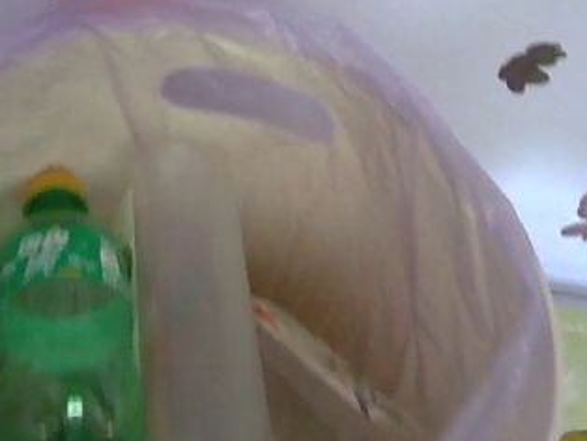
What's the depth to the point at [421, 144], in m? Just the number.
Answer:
0.316
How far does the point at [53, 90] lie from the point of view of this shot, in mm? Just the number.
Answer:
331
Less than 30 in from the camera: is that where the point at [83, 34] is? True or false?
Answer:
true
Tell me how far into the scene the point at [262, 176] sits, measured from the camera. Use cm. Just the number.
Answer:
40.1
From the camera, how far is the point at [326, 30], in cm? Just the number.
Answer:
33.6
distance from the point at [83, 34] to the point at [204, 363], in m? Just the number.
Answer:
0.155
